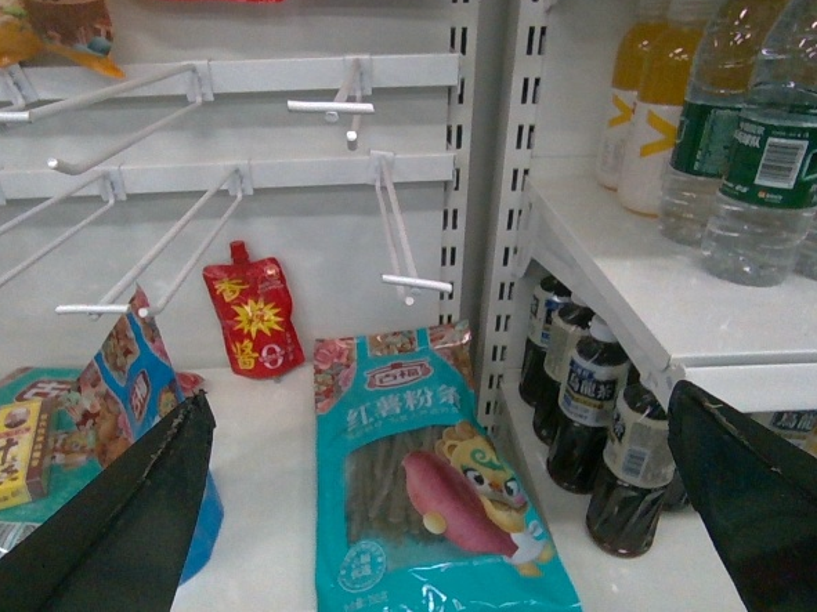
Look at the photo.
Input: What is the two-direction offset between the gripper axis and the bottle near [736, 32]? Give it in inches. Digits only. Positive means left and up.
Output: -9.4, 1.3
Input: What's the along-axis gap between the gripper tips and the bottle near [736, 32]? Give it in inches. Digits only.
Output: 13.9
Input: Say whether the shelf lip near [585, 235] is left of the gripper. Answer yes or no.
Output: no
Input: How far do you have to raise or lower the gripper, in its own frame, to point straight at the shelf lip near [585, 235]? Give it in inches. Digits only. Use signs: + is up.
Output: -5.2
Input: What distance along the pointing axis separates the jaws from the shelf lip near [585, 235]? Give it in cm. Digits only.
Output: 36.8
